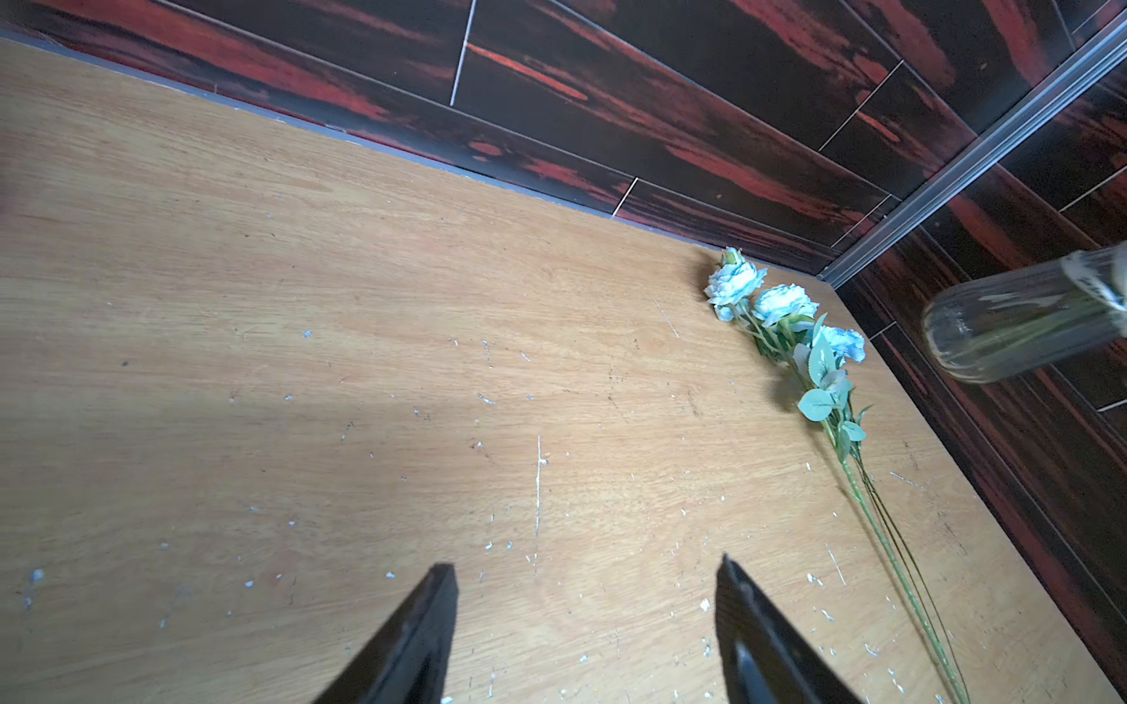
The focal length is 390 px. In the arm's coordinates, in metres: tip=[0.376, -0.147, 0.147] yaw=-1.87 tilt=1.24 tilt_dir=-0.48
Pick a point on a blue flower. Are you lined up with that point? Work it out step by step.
Blue flower: at (780, 301)
Going straight down, the gripper lands at: (445, 653)
Offset right in the image ≈ 0.296 m
Offset up in the image ≈ 0.314 m
Image right, in the arm's axes = (cos(yaw), sin(yaw)) = (cos(-1.87), sin(-1.87)) = (-0.295, -0.956)
Image up, in the arm's axes = (-sin(yaw), cos(yaw)) = (0.956, -0.295)
Move = offset right · image right + offset up · image up = 0.296 · (-0.295, -0.956) + 0.314 · (0.956, -0.295) = (0.213, -0.376) m
Target = tip + move = (0.376, -0.147) + (0.213, -0.376) = (0.589, -0.523) m
Length of the move = √(0.213² + (-0.376)²) = 0.432 m
Lined up (within 0.02 m)? 0.432 ≥ 0.02, so no
